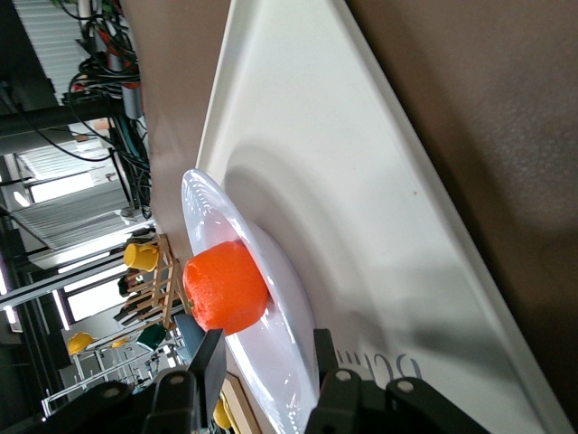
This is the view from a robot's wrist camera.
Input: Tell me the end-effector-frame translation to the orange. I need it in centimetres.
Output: 3.2 cm left, 0.6 cm up and 6.8 cm forward.
